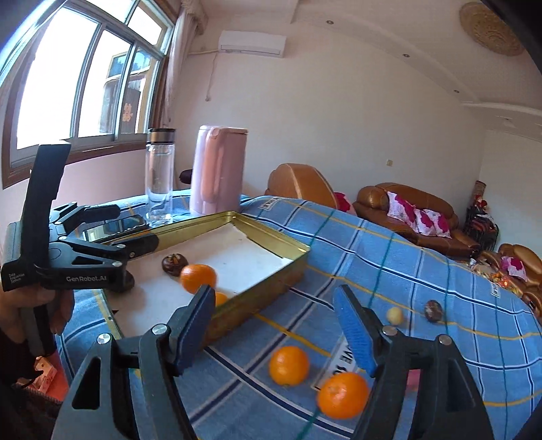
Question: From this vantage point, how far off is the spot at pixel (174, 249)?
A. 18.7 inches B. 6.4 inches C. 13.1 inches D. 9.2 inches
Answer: C

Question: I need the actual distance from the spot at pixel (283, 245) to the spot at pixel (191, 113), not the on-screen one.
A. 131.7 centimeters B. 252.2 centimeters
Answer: B

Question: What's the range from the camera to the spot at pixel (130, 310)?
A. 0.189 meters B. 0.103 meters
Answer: A

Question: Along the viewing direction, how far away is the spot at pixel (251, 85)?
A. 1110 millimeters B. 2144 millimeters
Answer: B

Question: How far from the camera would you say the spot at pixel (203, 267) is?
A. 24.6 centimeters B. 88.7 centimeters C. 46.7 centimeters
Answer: A

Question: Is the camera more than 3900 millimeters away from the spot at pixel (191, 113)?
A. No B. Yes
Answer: A

